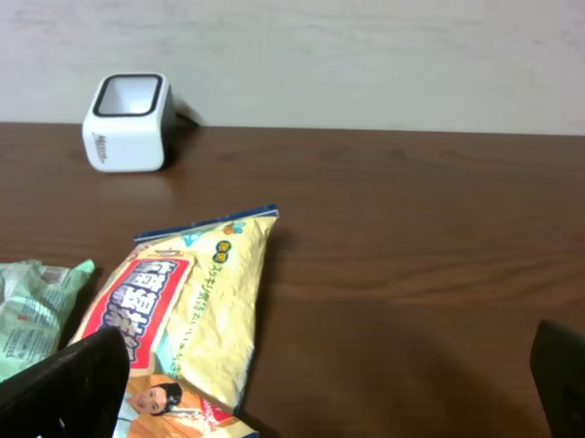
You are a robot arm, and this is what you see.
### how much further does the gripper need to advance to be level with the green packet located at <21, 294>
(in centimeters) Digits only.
14.0

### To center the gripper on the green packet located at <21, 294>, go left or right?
left

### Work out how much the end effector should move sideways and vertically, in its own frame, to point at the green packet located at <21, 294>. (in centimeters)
19.8 left, then 8.0 down

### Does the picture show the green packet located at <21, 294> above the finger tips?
yes

